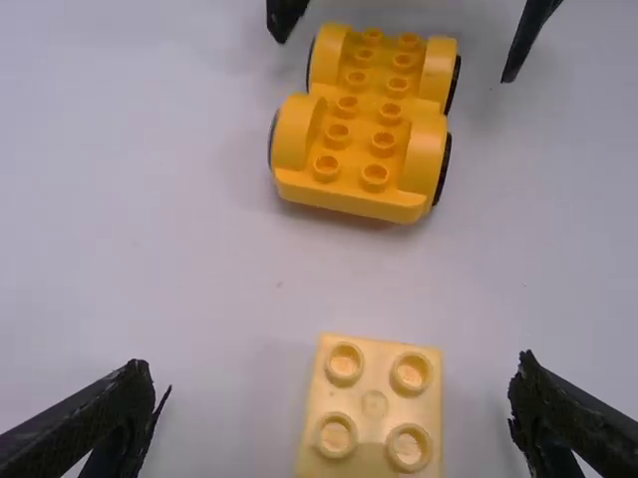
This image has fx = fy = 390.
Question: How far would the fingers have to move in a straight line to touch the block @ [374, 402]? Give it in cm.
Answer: Roughly 1.2 cm.

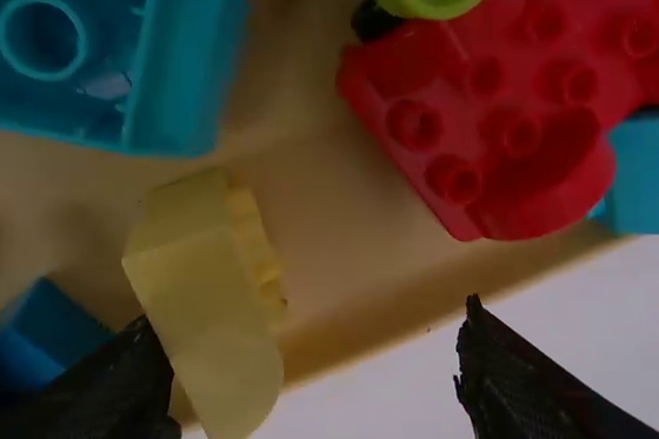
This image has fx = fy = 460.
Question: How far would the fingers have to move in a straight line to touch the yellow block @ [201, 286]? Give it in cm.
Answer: Roughly 2.7 cm.

